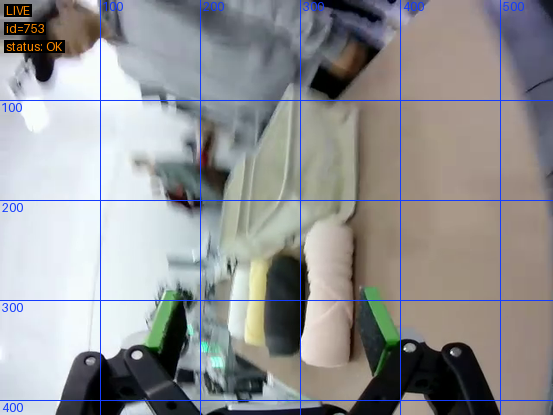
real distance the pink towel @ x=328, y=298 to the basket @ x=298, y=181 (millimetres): 182
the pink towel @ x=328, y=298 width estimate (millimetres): 67
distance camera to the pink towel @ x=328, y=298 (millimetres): 440
